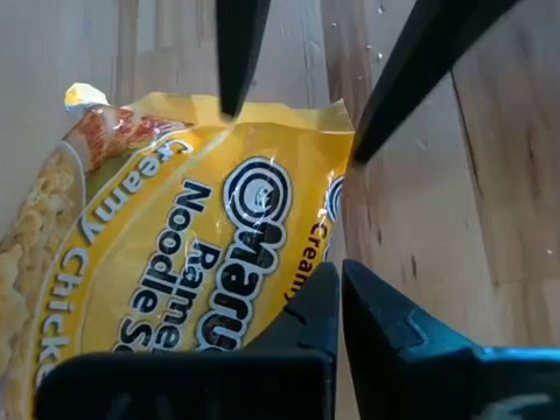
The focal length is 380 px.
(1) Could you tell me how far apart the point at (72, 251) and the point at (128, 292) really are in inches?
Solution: 0.9
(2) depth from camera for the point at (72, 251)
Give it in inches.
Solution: 4.7
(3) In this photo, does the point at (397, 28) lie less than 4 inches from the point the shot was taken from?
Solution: Nope
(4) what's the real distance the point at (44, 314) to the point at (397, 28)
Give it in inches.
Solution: 6.1
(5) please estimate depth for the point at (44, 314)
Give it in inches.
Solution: 4.6
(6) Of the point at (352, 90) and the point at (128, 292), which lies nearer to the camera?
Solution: point at (128, 292)
